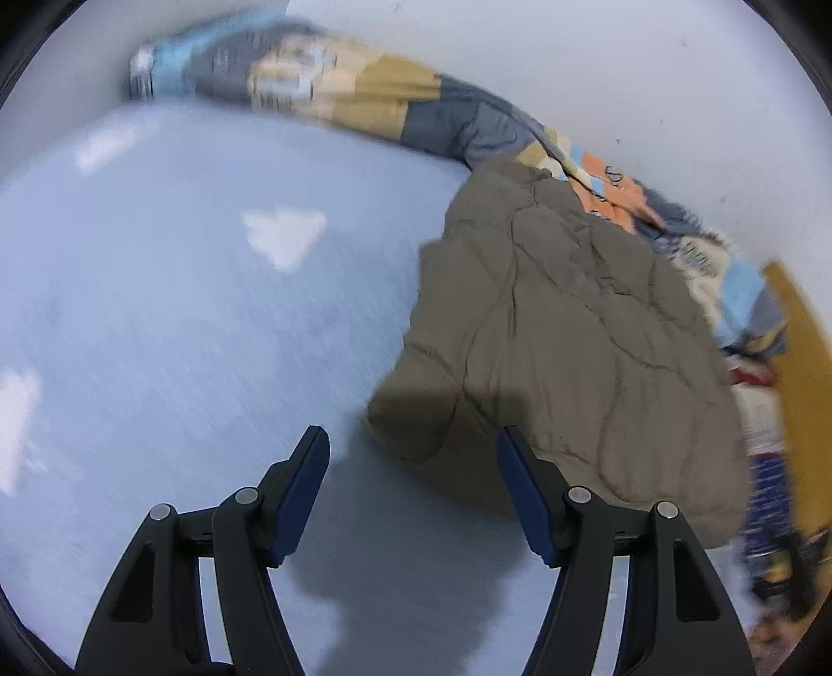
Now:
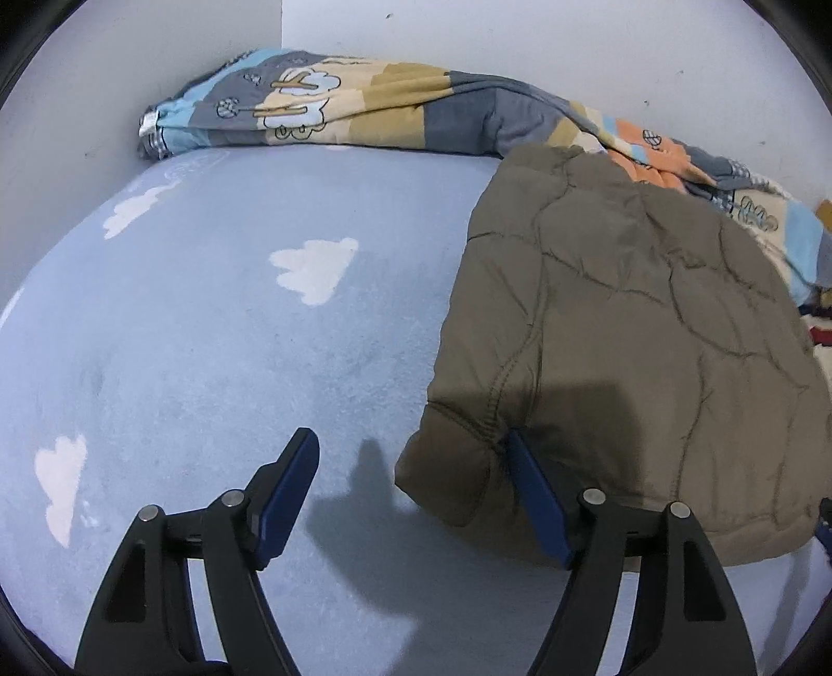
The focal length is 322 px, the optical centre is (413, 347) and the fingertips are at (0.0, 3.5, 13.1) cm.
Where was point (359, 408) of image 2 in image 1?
[316, 365]
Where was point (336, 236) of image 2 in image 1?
[306, 208]
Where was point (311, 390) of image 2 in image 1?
[274, 344]
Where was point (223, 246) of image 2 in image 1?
[198, 196]
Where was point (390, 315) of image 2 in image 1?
[349, 287]
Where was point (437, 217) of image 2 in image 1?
[402, 207]
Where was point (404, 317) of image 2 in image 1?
[361, 291]
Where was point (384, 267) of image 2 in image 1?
[347, 243]
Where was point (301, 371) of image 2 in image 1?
[265, 326]
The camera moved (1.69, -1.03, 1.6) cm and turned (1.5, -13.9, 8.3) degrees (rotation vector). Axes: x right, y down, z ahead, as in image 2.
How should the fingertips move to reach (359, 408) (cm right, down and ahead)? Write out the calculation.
Match in image 1: (316, 365)
Lens distortion: small
With the camera's turn undone = (316, 365) rotated by (-1.5, 13.9, -8.3) degrees = (401, 380)
Disparity in x = 401 − 359 = 42 px
Pixels from centre = 401 − 413 = -12 px
Depth = (focal length × move right − pixels from centre × move ahead) / disparity = (322 × 1.69 − (-12) × 1.6) / 42 = (544.18 − (-19.2)) / 42 = 563.38 / 42 = 13.4 cm
Right of the camera = (x − centre x) × depth / focal length = (359 − 413) × 13.4 / 322 = -2.2 cm
Down from the camera = (y − centre y) × depth / focal length = (408 − 347) × 13.4 / 322 = 2.5 cm
Offset = (right, down, depth) − fingertips = (-2.2, 2.5, 13.4) − (0.0, 3.5, 13.1) = (-2.2, -1.0, 0.3) cm
If I closed now, would that point be between the fingertips? maybe
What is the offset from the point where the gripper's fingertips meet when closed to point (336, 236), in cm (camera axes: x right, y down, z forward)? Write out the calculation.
Match in image 1: (306, 208)
Lens distortion: too large to triangulate
Estimated depth ≈ 23.4 cm
Right of the camera ≈ -6.0 cm
Down from the camera ≈ -8.6 cm
Offset = (right, down, depth) − fingertips = (-6.0, -8.6, 23.4) − (0.0, 3.5, 13.1) = (-6.0, -12.1, 10.3) cm
If I closed now, would that point be between the fingertips? no
